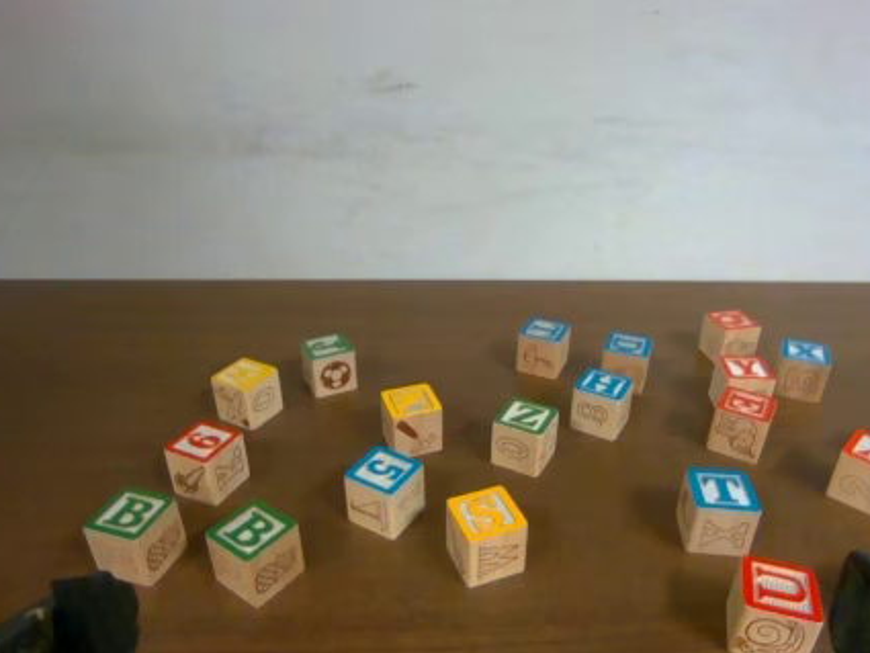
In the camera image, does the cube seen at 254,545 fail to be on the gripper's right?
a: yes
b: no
a
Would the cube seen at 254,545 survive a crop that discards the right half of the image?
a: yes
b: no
a
